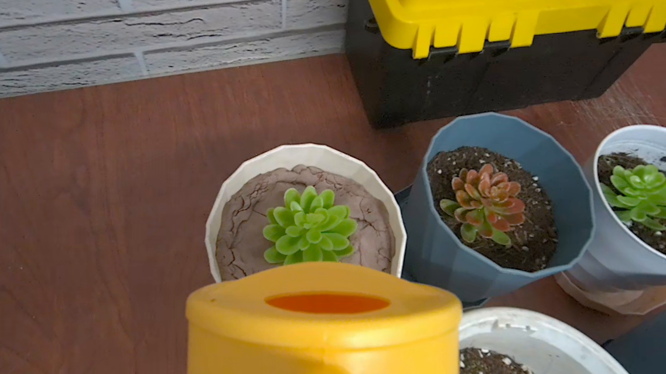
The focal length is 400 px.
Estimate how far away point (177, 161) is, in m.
0.45
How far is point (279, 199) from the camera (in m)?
0.31
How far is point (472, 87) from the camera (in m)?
0.45
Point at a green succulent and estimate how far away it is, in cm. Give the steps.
Position in the image: (308, 227)
Edge pixels: (266, 226), (356, 222)
Size in the image = √((356 - 266)² + (226 - 222)²) = 90 px
True size ≈ 6.6 cm
Distance = focal length × true size / size in the image = 400 × 6.6 / 90 = 29.3 cm
